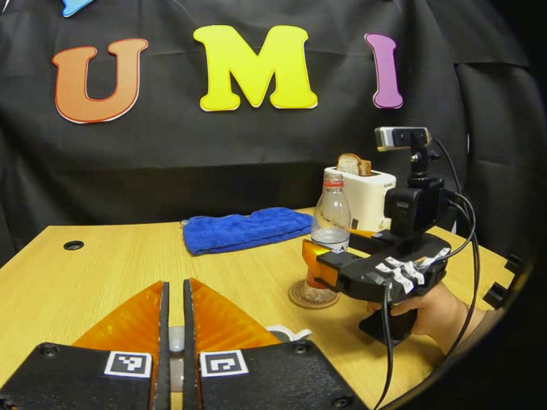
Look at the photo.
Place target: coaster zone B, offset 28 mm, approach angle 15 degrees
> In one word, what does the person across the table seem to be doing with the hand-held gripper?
Grasping
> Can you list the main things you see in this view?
Bottle, coaster, toaster with bread, blue towel, grippers, colourful letters
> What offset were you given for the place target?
The offset given for the place target is 28 mm.
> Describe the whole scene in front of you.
A light wooden table stands in front of a black cloth backdrop with large colourful letters on it. A person's hand on the right holds a black and orange gripper at a clear bottle, near a round coaster. A folded blue towel and a white toaster with bread in it sit toward the back of the table.
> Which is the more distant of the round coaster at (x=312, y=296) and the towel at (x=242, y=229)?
towel
